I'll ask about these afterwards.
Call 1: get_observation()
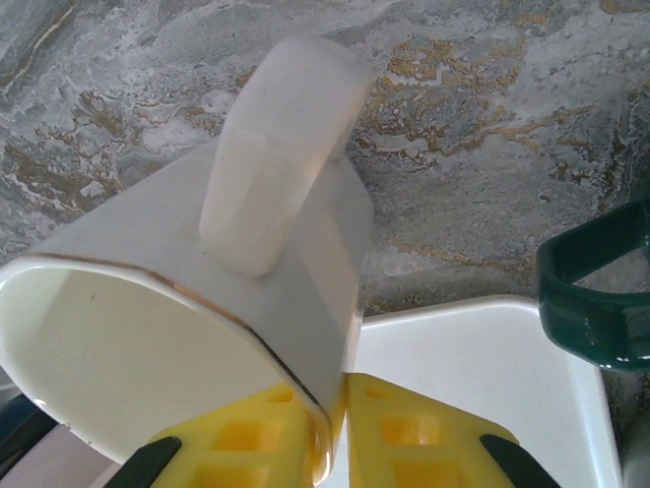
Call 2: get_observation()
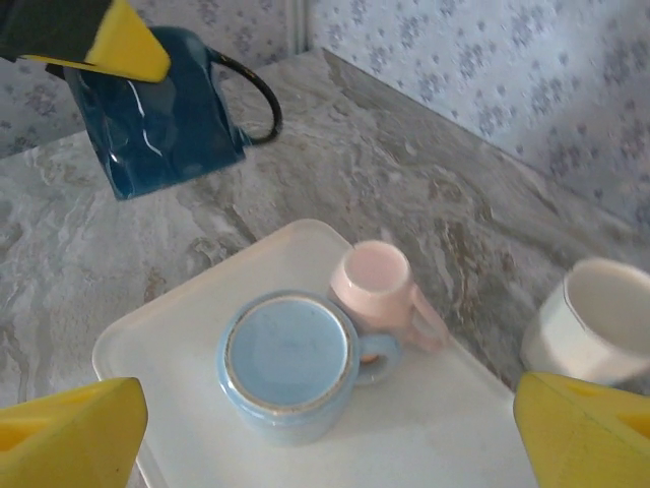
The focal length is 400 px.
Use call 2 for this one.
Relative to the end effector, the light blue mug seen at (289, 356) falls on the left.
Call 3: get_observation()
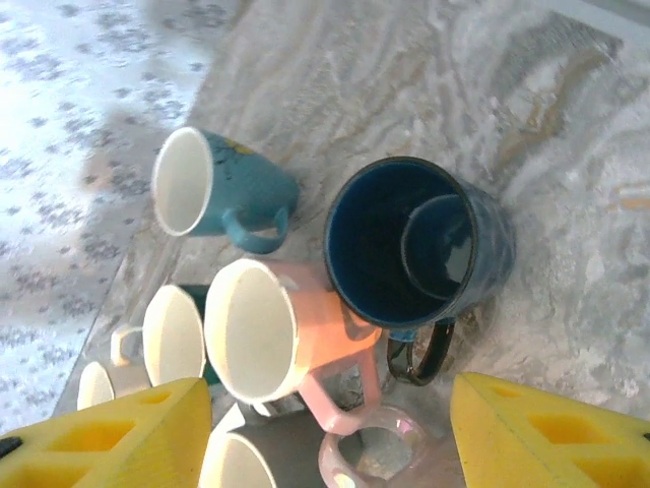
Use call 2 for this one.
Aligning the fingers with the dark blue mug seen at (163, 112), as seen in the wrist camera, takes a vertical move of 4 centimeters up.
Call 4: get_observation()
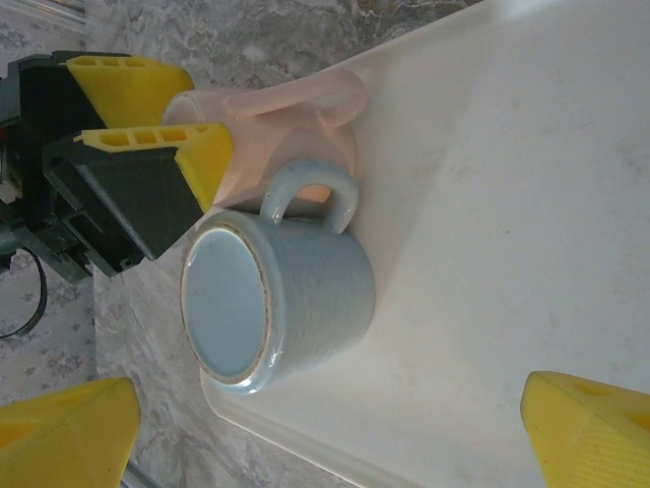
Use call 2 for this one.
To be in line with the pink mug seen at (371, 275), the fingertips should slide 3 centimeters to the right.
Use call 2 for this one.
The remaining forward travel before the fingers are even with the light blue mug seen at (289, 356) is 15 centimeters.
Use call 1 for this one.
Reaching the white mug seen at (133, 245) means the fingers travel 4 centimeters to the left, 4 centimeters up and 1 centimeter back.
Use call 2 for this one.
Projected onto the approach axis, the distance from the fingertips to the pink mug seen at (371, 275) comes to 19 centimeters.
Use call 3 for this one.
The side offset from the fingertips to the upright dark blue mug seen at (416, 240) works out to 6 centimeters to the right.
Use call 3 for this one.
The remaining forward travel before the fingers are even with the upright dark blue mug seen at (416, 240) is 19 centimeters.
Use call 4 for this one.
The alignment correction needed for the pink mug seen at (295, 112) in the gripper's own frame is 2 centimeters to the left and 4 centimeters up.
